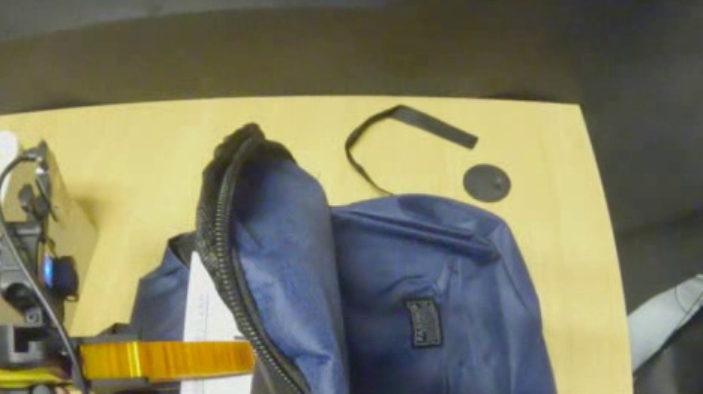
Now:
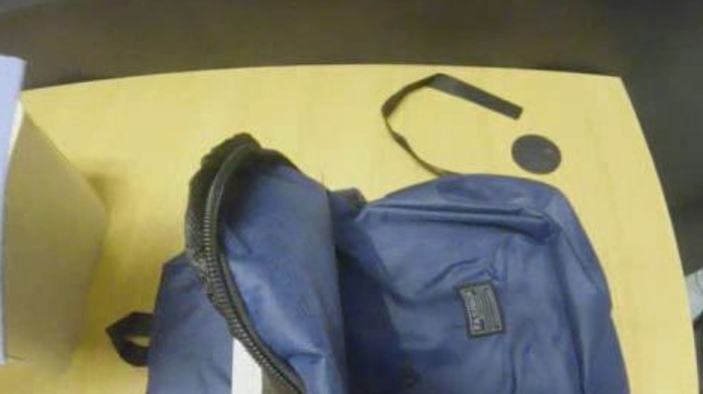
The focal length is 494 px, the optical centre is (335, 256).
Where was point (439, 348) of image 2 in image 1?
[386, 357]
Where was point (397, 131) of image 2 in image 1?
[358, 160]
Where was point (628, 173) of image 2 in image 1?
[576, 198]
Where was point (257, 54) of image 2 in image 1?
[233, 85]
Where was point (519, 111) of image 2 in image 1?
[474, 141]
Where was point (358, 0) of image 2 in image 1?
[323, 37]
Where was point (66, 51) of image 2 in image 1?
[59, 79]
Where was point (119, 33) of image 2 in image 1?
[107, 64]
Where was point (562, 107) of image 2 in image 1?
[517, 136]
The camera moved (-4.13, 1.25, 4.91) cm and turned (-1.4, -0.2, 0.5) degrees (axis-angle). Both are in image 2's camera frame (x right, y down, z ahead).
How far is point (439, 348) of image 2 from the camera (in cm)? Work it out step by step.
Match in image 1: (386, 357)
Lens distortion: too large to triangulate
Estimated depth ≈ 38.5 cm
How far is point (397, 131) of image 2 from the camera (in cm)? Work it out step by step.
Match in image 1: (358, 160)
Lens distortion: too large to triangulate
Estimated depth ≈ 53.8 cm
